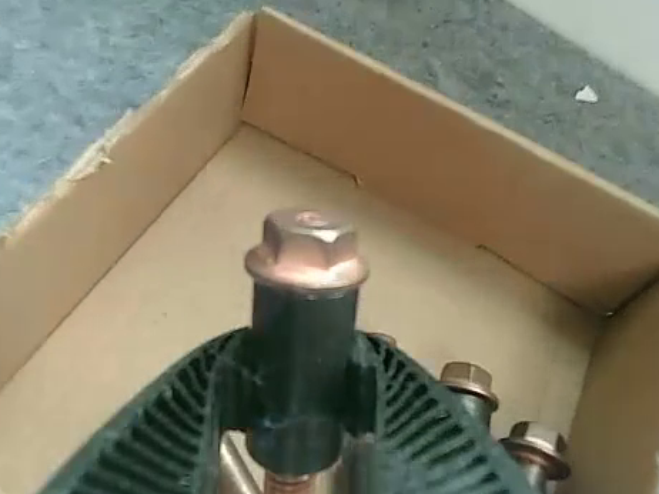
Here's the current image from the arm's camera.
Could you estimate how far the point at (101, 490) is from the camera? About 0.082 meters
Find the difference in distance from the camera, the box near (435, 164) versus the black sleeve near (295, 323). About 0.107 meters
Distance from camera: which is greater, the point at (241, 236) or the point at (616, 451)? The point at (241, 236)
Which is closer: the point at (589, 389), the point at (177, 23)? The point at (589, 389)
